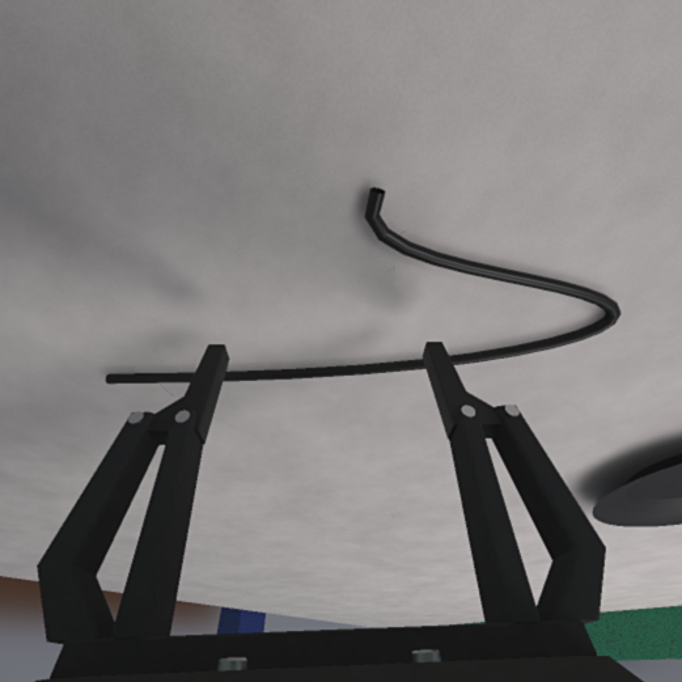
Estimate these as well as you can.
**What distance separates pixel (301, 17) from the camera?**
Approximately 85 mm.

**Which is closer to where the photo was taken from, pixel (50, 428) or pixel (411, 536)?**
Pixel (50, 428).

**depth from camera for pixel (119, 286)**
Approximately 141 mm.

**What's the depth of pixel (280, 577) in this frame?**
Approximately 574 mm.

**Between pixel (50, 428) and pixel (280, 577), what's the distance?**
Approximately 509 mm.

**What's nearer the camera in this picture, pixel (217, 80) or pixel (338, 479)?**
Pixel (217, 80).

